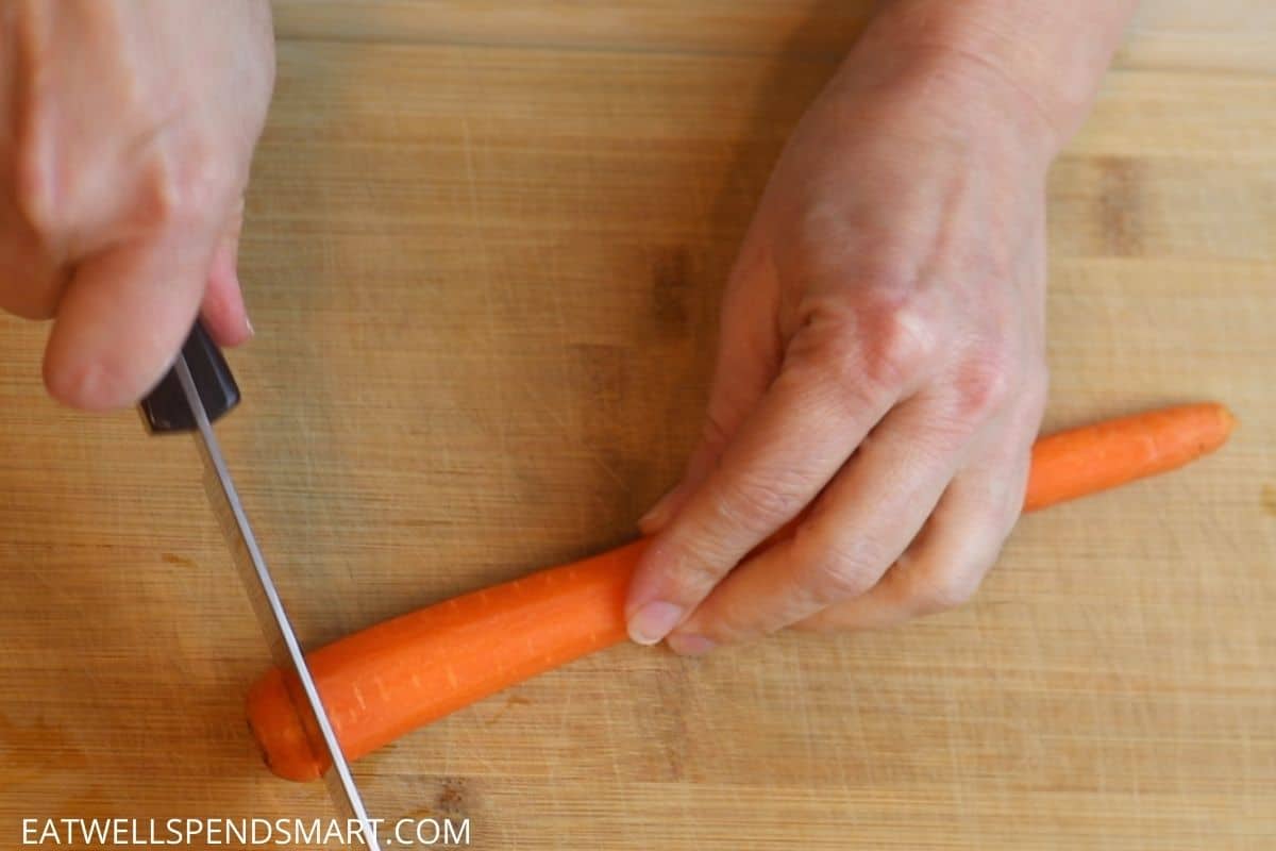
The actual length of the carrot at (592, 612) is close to 22.0 cm.
